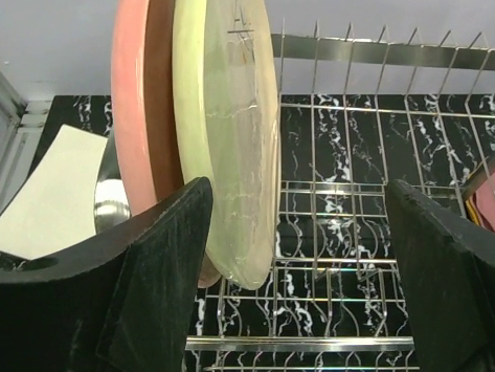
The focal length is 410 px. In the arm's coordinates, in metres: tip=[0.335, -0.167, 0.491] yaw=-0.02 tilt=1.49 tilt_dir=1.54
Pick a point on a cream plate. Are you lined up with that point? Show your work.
Cream plate: at (240, 63)
Spot straight below the gripper: (267, 359)
Error right in the picture ≈ -0.035 m
Error up in the picture ≈ 0.104 m
Picture right, in the arm's axes = (cos(yaw), sin(yaw)) = (cos(-0.02), sin(-0.02)) = (1.000, -0.020)
Picture up, in the arm's axes = (-sin(yaw), cos(yaw)) = (0.020, 1.000)
Move = error right · picture right + error up · picture up = -0.035 · (1.000, -0.020) + 0.104 · (0.020, 1.000) = (-0.033, 0.105) m
Target = tip + move = (0.335, -0.167) + (-0.033, 0.105) = (0.302, -0.062) m
Distance to move = √((-0.033)² + 0.105²) = 0.110 m
Lined up (within 0.02 m)? 0.110 ≥ 0.02, so no
